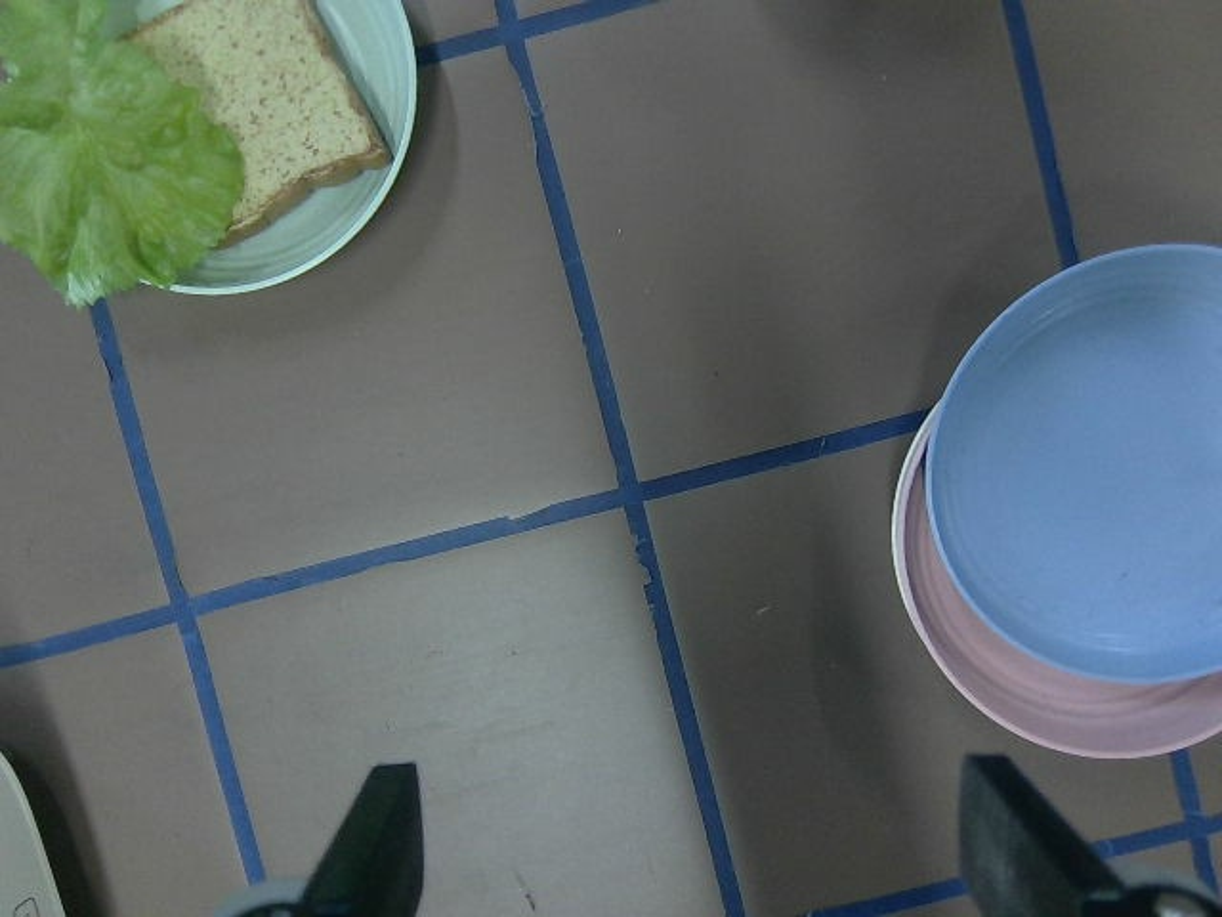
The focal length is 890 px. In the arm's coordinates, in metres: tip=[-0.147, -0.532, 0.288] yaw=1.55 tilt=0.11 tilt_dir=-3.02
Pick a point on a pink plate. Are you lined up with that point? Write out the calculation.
Pink plate: pixel (1075, 715)
Where the gripper would land: (655, 573)
Gap right in the picture ≈ 0.206 m
Gap up in the picture ≈ -0.073 m
Picture right, in the arm's axes = (cos(yaw), sin(yaw)) = (cos(1.55), sin(1.55)) = (0.021, 1.000)
Picture up, in the arm's axes = (-sin(yaw), cos(yaw)) = (-1.000, 0.021)
Move = gap right · picture right + gap up · picture up = 0.206 · (0.021, 1.000) + (-0.073) · (-1.000, 0.021) = (0.077, 0.204) m
Goal = tip + move = (-0.147, -0.532) + (0.077, 0.204) = (-0.070, -0.328) m
Distance to move = √(0.077² + 0.204²) = 0.218 m
Lined up (within 0.02 m)? 0.218 ≥ 0.02, so no
